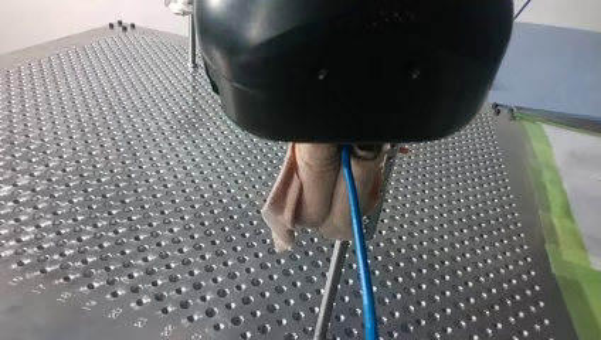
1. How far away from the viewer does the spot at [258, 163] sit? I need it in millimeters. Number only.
503
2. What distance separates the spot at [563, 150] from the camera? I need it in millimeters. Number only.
662
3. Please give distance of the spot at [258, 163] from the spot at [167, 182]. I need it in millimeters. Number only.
107
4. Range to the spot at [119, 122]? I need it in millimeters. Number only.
539
